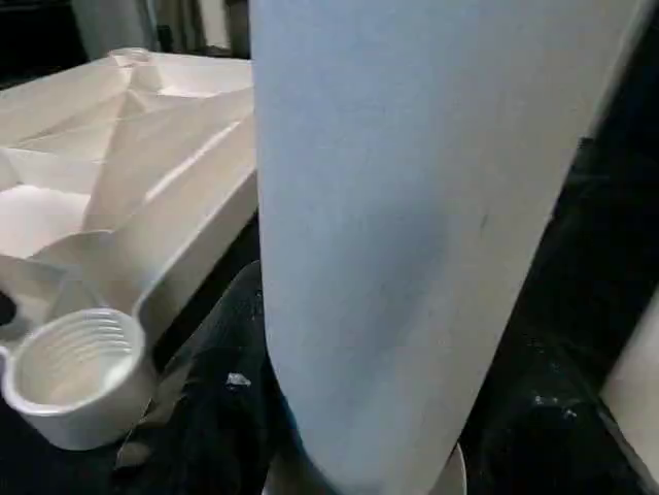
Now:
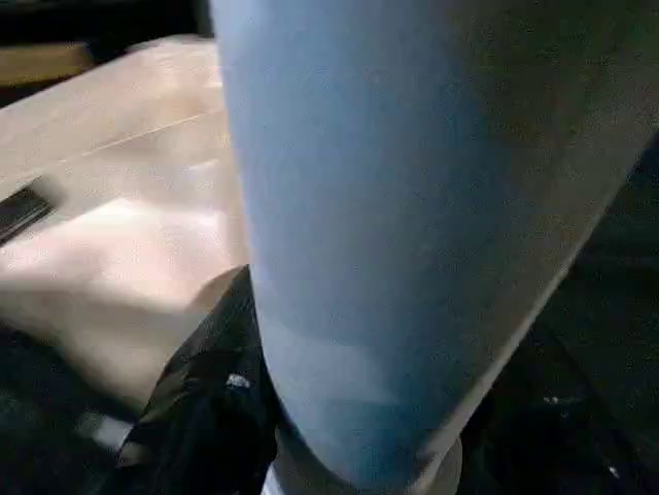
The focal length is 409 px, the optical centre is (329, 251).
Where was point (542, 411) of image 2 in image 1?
on the gripper
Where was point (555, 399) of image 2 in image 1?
on the gripper
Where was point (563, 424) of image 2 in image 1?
on the gripper
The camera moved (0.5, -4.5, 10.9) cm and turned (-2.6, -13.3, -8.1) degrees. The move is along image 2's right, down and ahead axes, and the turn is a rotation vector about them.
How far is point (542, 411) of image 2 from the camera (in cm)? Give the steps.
Same point in image 1: it moves with the camera, so can't triangulate
Depth ~ 6.5 cm
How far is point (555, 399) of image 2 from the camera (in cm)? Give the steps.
Same point in image 1: it moves with the camera, so can't triangulate
Depth ~ 6.5 cm
